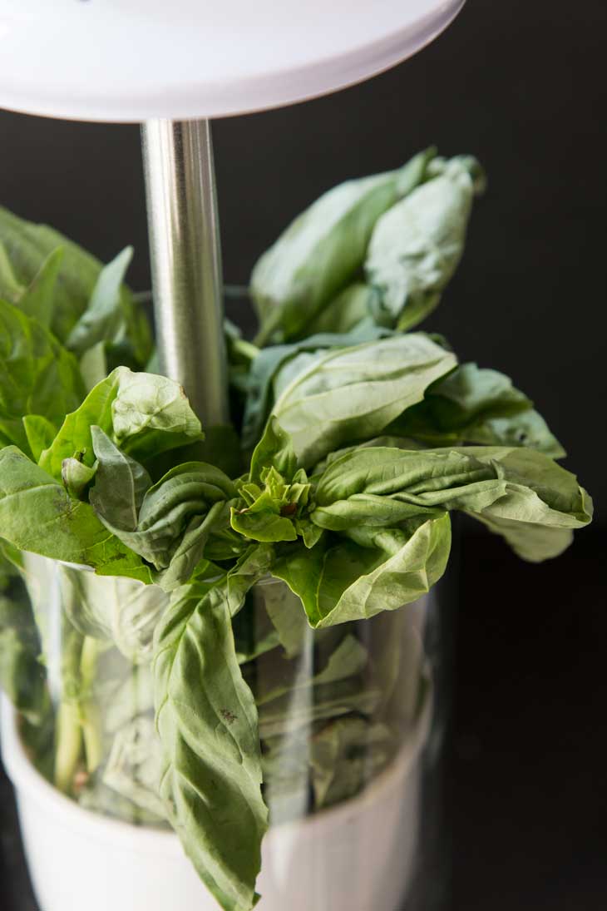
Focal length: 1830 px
Input: Tell me the distance from the camera to the point at (485, 396).
(A) 51.8 cm
(B) 14.3 cm
(C) 98.4 cm
(D) 27.3 cm
Output: (A)
Input: In this picture, how far from the camera is the green stem at (91, 705)?
(A) 52.7 cm
(B) 108.0 cm
Output: (A)
Input: camera distance: the point at (86, 299) less than the point at (176, 647)?
(A) Yes
(B) No
Output: (B)
